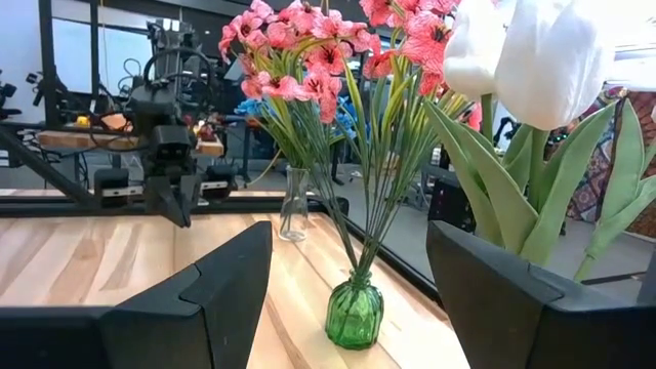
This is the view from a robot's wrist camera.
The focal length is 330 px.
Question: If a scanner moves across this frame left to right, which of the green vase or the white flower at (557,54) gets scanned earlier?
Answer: the green vase

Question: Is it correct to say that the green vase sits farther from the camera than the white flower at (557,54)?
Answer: yes

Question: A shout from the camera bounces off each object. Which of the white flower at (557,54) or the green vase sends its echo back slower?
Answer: the green vase

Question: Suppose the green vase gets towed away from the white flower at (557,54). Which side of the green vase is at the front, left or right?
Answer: left

